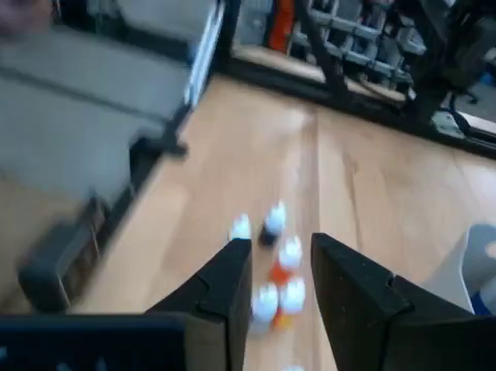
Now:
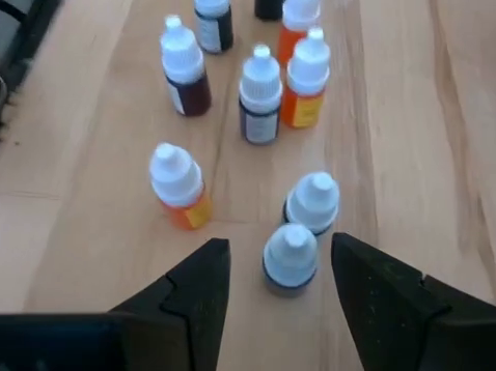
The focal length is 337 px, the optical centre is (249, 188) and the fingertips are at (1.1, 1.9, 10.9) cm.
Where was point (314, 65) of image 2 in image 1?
[297, 296]
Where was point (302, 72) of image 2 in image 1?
[288, 298]
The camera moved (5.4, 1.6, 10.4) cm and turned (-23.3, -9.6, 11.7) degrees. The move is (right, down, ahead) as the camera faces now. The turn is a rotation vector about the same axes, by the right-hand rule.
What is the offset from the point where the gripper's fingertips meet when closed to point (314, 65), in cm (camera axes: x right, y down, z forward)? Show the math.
In image 1: (297, 296)
Lens distortion: small
With the camera's turn undone = (297, 296) rotated by (23.3, 9.6, -11.7) degrees = (361, 140)
Shift in y = 140 - 65 = 75 px
Pixels from centre = 140 - 188 = -48 px
Depth = (focal length · move down - pixels from centre · move ahead) / shift = (337 · 1.6 - (-48) · 10.4) / 75 = (539.2 - (-499.2)) / 75 = 1038.4 / 75 = 13.8 cm
Right of the camera = (x - centre x) · depth / focal length = (314 - 249) · 13.8 / 337 = 2.7 cm
Down from the camera = (y - centre y) · depth / focal length = (65 - 188) · 13.8 / 337 = -5.0 cm
Offset = (right, down, depth) - fingertips = (2.7, -5.0, 13.8) - (1.1, 1.9, 10.9) = (1.6, -6.9, 2.9) cm
Between the fingers? no
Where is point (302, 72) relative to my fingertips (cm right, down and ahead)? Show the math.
In image 1: (288, 298)
Lens distortion: small
With the camera's turn undone = (288, 298) rotated by (23.3, 9.6, -11.7) degrees = (352, 143)
Shift in y = 143 - 72 = 71 px
Pixels from centre = 143 - 188 = -45 px
Depth = (focal length · move down - pixels from centre · move ahead) / shift = (337 · 1.6 - (-45) · 10.4) / 71 = (539.2 - (-468)) / 71 = 1007.2 / 71 = 14.2 cm
Right of the camera = (x - centre x) · depth / focal length = (302 - 249) · 14.2 / 337 = 2.2 cm
Down from the camera = (y - centre y) · depth / focal length = (72 - 188) · 14.2 / 337 = -4.9 cm
Offset = (right, down, depth) - fingertips = (2.2, -4.9, 14.2) - (1.1, 1.9, 10.9) = (1.1, -6.8, 3.3) cm
Between the fingers? no
